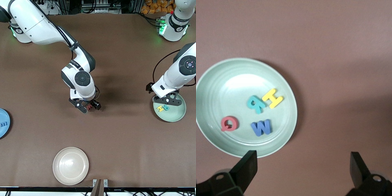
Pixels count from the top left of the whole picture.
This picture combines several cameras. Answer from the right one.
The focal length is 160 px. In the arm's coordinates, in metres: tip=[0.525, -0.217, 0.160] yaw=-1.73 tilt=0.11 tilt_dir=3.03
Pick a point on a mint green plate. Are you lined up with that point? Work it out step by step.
Mint green plate: at (214, 81)
Going straight down, the gripper lands at: (308, 113)
Error right in the picture ≈ -0.179 m
Error up in the picture ≈ 0.069 m
Picture right, in the arm's axes = (cos(yaw), sin(yaw)) = (cos(-1.73), sin(-1.73)) = (-0.159, -0.987)
Picture up, in the arm's axes = (-sin(yaw), cos(yaw)) = (0.987, -0.159)
Move = error right × picture right + error up × picture up = -0.179 × (-0.159, -0.987) + 0.069 × (0.987, -0.159) = (0.097, 0.166) m
New position = tip + move = (0.525, -0.217) + (0.097, 0.166) = (0.622, -0.051) m
Distance to move = √(0.097² + 0.166²) = 0.192 m
Lined up (within 0.02 m)? 0.192 ≥ 0.02, so no
